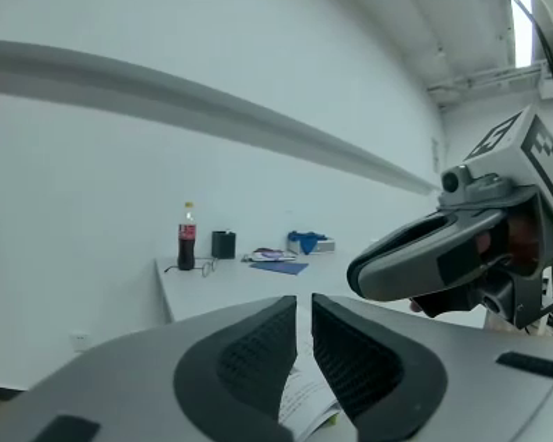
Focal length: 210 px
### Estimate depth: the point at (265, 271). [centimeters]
Approximately 82.2 centimeters.

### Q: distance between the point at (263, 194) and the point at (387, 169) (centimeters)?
Approximately 145.0 centimeters.

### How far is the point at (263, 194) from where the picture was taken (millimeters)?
Approximately 1154 millimeters.

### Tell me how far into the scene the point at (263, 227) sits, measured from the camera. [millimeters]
Approximately 1165 millimeters.

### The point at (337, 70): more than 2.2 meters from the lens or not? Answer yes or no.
No.

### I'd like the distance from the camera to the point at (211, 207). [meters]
Approximately 0.996 meters.

